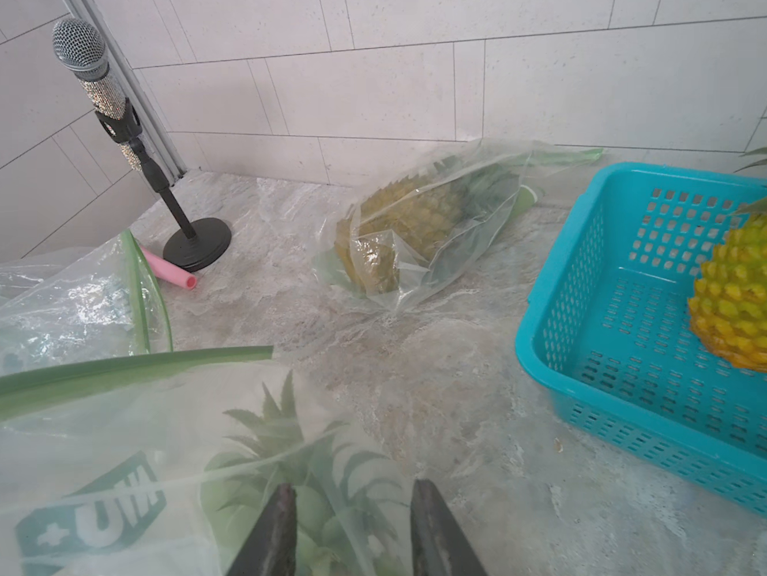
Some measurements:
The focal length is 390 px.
so is the teal basket at <576, 269> left of the tool tip or what
no

how far in front of the tool tip is the teal basket at <576, 269>, along the approach
No need to be exact. Spell it out.
twenty-six centimetres

